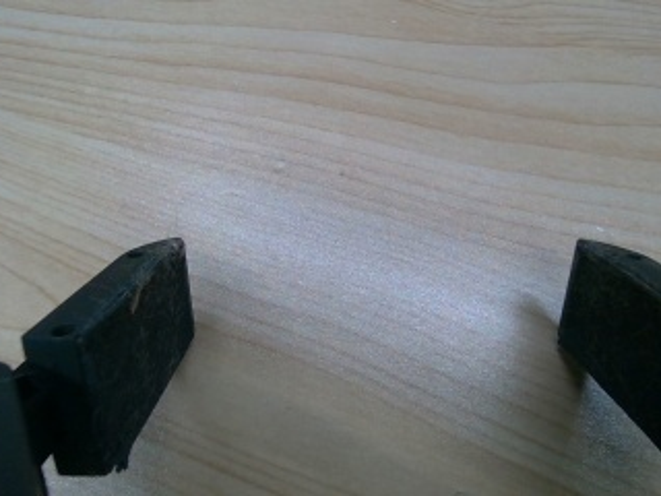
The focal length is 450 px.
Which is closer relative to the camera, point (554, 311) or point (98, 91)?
point (554, 311)

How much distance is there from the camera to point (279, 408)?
9.3 centimetres

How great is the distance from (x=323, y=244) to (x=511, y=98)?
0.074 m

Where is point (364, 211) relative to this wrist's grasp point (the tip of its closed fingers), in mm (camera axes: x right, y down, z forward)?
(-3, -16, 2)

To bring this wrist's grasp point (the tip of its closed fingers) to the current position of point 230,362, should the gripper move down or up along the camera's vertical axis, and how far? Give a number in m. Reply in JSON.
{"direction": "down", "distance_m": 0.018}

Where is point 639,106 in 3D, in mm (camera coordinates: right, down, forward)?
(91, -42, 130)

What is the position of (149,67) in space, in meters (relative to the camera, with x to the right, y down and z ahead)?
(-0.056, -0.056, 0.139)

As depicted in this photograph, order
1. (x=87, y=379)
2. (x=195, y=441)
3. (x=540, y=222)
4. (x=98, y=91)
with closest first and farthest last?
(x=87, y=379)
(x=195, y=441)
(x=540, y=222)
(x=98, y=91)

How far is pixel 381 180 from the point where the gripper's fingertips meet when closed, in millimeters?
25

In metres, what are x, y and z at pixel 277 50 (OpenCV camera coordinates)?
(-0.016, -0.062, 0.141)

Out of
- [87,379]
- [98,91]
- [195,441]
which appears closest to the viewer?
[87,379]

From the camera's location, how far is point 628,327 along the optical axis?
0.234 ft

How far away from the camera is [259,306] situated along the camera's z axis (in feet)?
0.339

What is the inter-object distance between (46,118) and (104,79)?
0.020 m

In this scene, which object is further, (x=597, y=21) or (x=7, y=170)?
(x=597, y=21)

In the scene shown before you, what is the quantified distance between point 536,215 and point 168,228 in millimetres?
93

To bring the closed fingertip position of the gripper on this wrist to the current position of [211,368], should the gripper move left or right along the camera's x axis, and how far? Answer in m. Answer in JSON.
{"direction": "left", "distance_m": 0.037}

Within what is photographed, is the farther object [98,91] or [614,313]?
[98,91]

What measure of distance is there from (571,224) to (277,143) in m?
0.080

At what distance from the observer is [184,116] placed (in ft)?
0.425

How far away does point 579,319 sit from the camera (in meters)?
0.084

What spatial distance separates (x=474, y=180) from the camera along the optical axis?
11.8 cm

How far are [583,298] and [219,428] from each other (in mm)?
75

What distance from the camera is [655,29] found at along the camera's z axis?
0.144 m

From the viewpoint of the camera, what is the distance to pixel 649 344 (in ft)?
0.220

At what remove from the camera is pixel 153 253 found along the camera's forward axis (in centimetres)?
8.1

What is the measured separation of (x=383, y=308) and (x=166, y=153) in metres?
0.072
